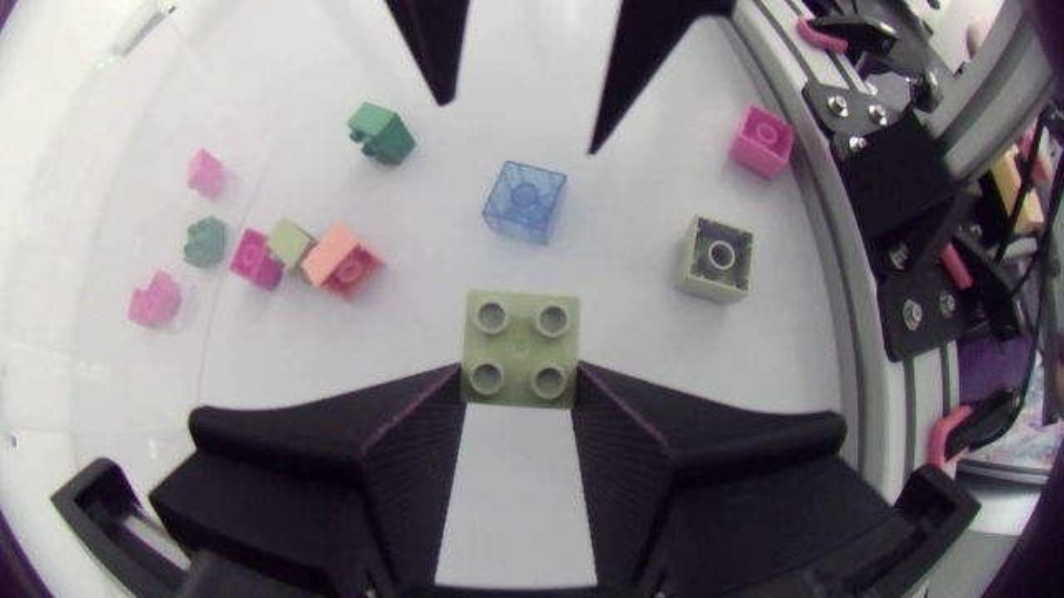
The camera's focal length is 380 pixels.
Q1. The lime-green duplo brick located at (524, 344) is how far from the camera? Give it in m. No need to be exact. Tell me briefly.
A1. The lime-green duplo brick located at (524, 344) appears at a camera distance of 0.10 meters.

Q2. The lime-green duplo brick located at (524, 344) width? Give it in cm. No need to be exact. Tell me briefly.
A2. The lime-green duplo brick located at (524, 344) is roughly 3 centimeters across.

